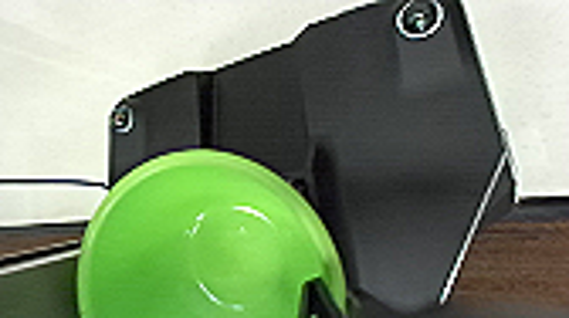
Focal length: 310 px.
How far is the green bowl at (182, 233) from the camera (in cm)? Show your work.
True span ≈ 12.5 cm
Edges: (86, 233), (326, 233)
Span in pixels = 326 − 86 = 240 px
Depth = focal length × true span / span in pixels = 310 × 12.5 / 240 = 16.1 cm
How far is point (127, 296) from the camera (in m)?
0.16
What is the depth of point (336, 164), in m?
0.41
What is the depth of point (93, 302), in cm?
15.7
